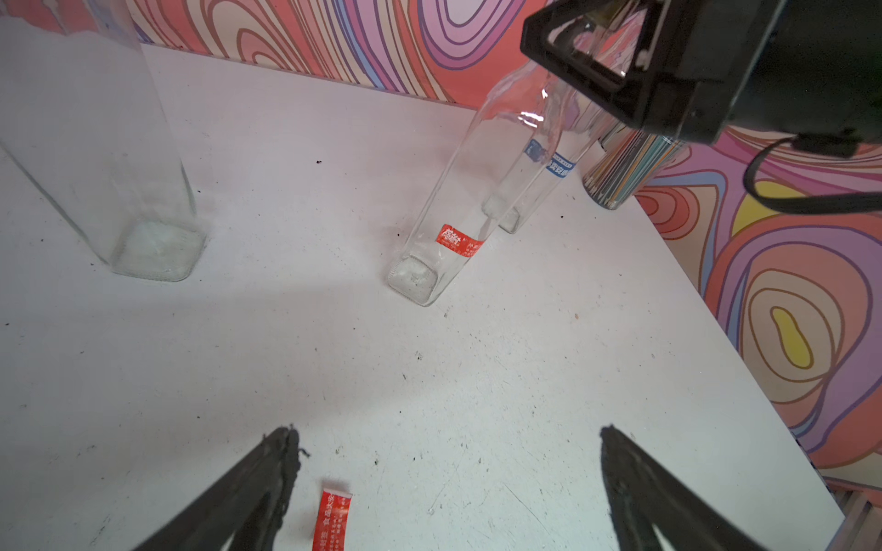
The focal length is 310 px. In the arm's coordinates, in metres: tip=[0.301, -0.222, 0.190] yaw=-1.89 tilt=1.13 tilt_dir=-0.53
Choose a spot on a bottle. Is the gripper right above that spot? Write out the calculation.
Bottle: at (510, 142)
Spot straight below the gripper: (348, 478)
Gap right in the picture ~ 0.047 m
Gap up in the picture ~ 0.168 m
Picture right, in the arm's axes = (cos(yaw), sin(yaw)) = (cos(-1.89), sin(-1.89)) = (-0.314, -0.949)
Picture up, in the arm's axes = (-sin(yaw), cos(yaw)) = (0.949, -0.314)
Move = gap right * picture right + gap up * picture up = 0.047 * (-0.314, -0.949) + 0.168 * (0.949, -0.314) = (0.145, -0.097) m
Goal = tip + move = (0.301, -0.222) + (0.145, -0.097) = (0.446, -0.319) m
Length of the move = sqrt(0.145**2 + (-0.097)**2) = 0.174 m
Lined up (within 0.02 m)? 0.174 >= 0.02, so no
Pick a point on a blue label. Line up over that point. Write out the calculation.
Blue label: at (565, 165)
Spot straight below the gripper: (348, 478)
Gap right in the picture ~ 0.164 m
Gap up in the picture ~ 0.267 m
Picture right, in the arm's axes = (cos(yaw), sin(yaw)) = (cos(-1.89), sin(-1.89)) = (-0.314, -0.949)
Picture up, in the arm's axes = (-sin(yaw), cos(yaw)) = (0.949, -0.314)
Move = gap right * picture right + gap up * picture up = 0.164 * (-0.314, -0.949) + 0.267 * (0.949, -0.314) = (0.202, -0.239) m
Goal = tip + move = (0.301, -0.222) + (0.202, -0.239) = (0.503, -0.461) m
Length of the move = sqrt(0.202**2 + (-0.239)**2) = 0.313 m
Lined up before the move (within 0.02 m)? 0.313 >= 0.02, so no
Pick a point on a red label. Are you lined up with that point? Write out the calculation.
Red label: at (455, 239)
Spot straight below the gripper: (348, 478)
Gap right in the picture ~ 0.048 m
Gap up in the picture ~ 0.160 m
Picture right, in the arm's axes = (cos(yaw), sin(yaw)) = (cos(-1.89), sin(-1.89)) = (-0.314, -0.949)
Picture up, in the arm's axes = (-sin(yaw), cos(yaw)) = (0.949, -0.314)
Move = gap right * picture right + gap up * picture up = 0.048 * (-0.314, -0.949) + 0.160 * (0.949, -0.314) = (0.137, -0.096) m
Goal = tip + move = (0.301, -0.222) + (0.137, -0.096) = (0.438, -0.318) m
Length of the move = sqrt(0.137**2 + (-0.096)**2) = 0.167 m
Lined up (within 0.02 m)? 0.167 >= 0.02, so no
